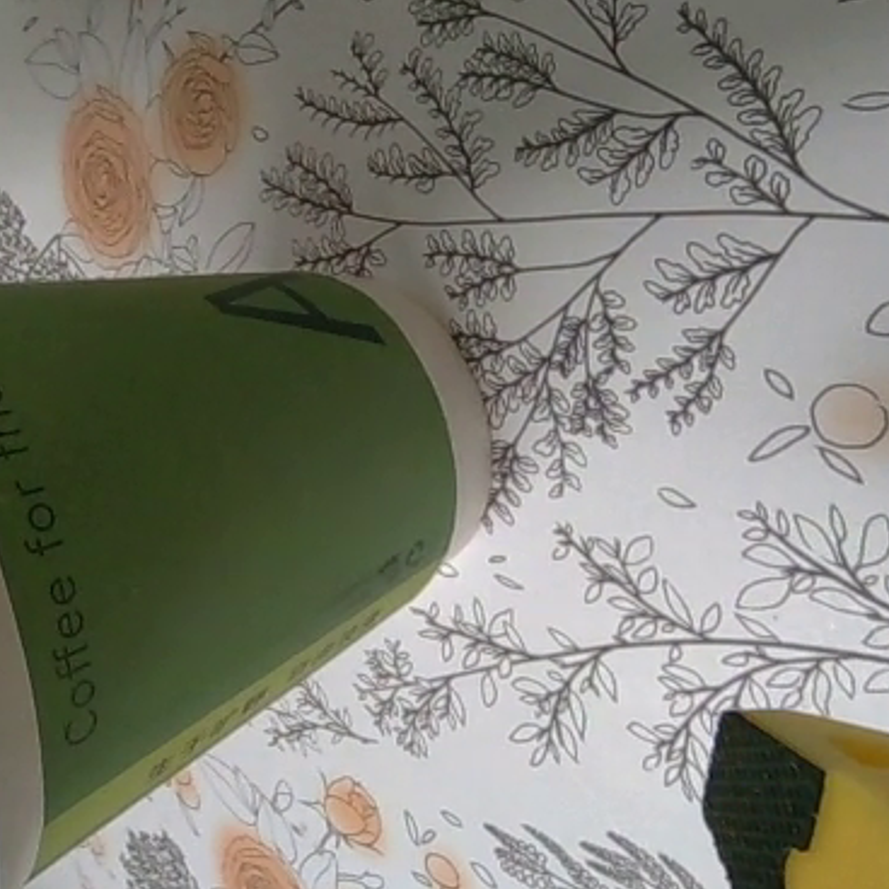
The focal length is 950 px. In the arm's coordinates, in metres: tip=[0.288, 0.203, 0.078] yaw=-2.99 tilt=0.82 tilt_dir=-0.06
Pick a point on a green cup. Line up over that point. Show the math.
Green cup: at (201, 525)
Spot straight below the gripper: (669, 529)
Error right in the picture ≈ -0.025 m
Error up in the picture ≈ 0.016 m
Picture right, in the arm's axes = (cos(yaw), sin(yaw)) = (cos(-2.99), sin(-2.99)) = (-0.989, -0.151)
Picture up, in the arm's axes = (-sin(yaw), cos(yaw)) = (0.151, -0.989)
Move = error right · picture right + error up · picture up = -0.025 · (-0.989, -0.151) + 0.016 · (0.151, -0.989) = (0.027, -0.012) m
Goal = tip + move = (0.288, 0.203) + (0.027, -0.012) = (0.315, 0.191) m
Length of the move = √(0.027² + (-0.012)²) = 0.030 m
Lined up to begin with (within 0.02 m)? 0.030 ≥ 0.02, so no
